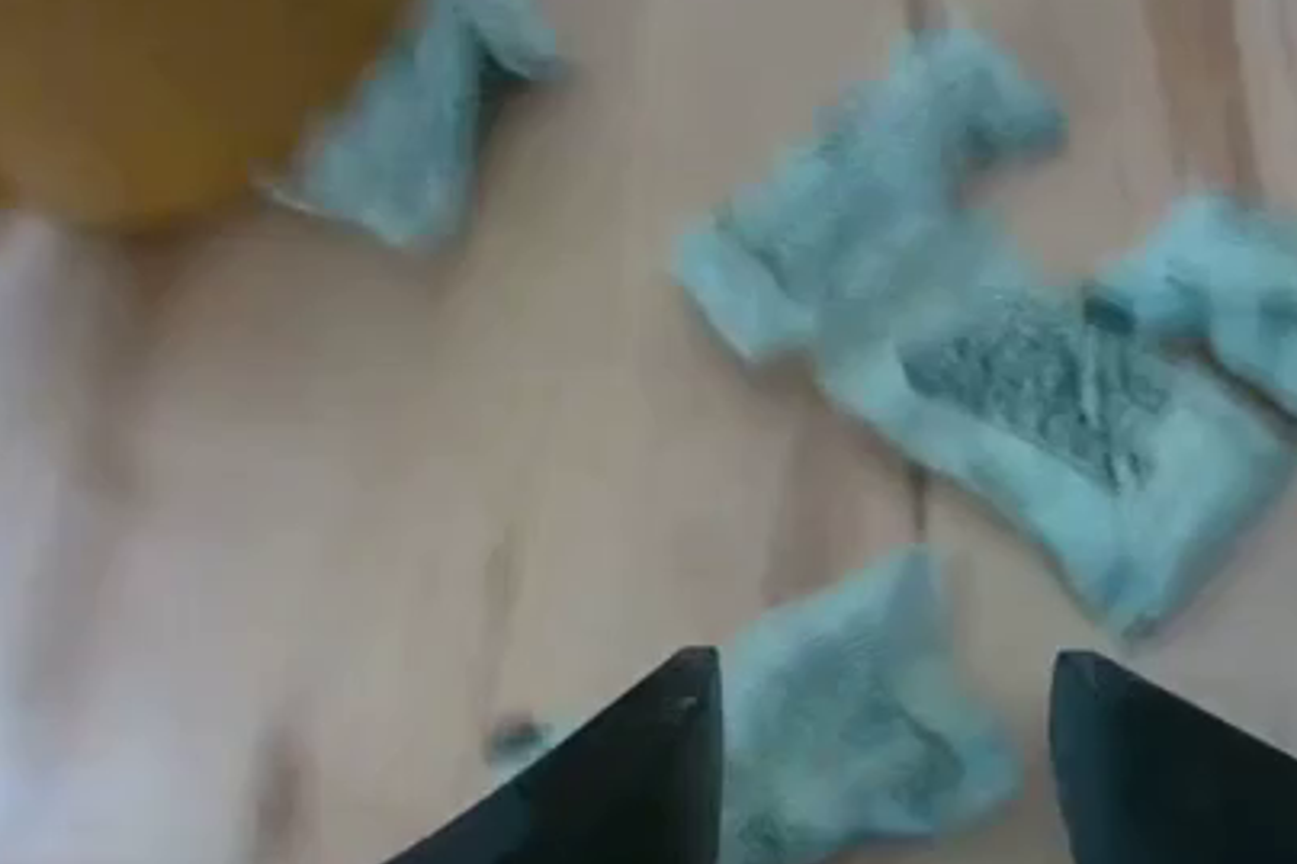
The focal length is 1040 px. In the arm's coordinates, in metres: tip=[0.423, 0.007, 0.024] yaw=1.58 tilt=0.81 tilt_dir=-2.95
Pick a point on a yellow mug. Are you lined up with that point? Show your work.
Yellow mug: at (75, 72)
Going straight down, the gripper lands at: (898, 708)
Gap right in the image: about -0.103 m
Gap up in the image: about 0.084 m
Image right, in the arm's axes = (cos(yaw), sin(yaw)) = (cos(1.58), sin(1.58)) = (-0.009, 1.000)
Image up, in the arm's axes = (-sin(yaw), cos(yaw)) = (-1.000, -0.009)
Move = gap right * image right + gap up * image up = -0.103 * (-0.009, 1.000) + 0.084 * (-1.000, -0.009) = (-0.083, -0.104) m
Goal = tip + move = (0.423, 0.007) + (-0.083, -0.104) = (0.340, -0.097) m
Distance to move = sqrt((-0.083)^2 + (-0.104)^2) = 0.133 m
Lined up (within 0.02 m)? 0.133 >= 0.02, so no
